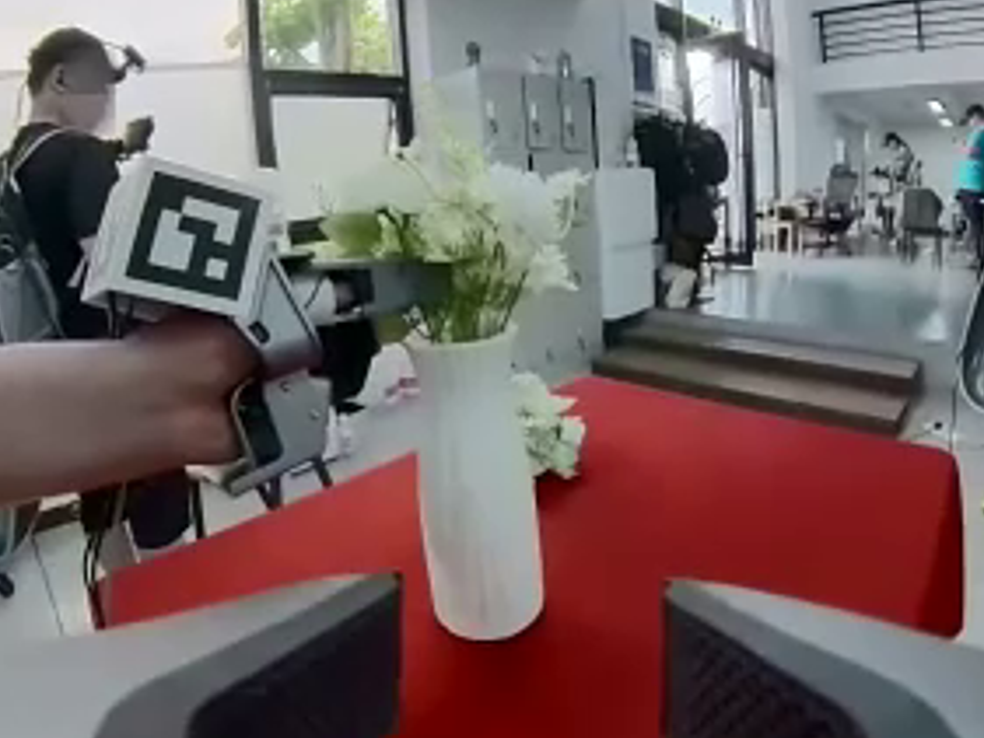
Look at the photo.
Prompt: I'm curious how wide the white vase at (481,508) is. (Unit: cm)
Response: ~7.6 cm.

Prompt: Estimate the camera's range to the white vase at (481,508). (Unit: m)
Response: ~0.351 m.

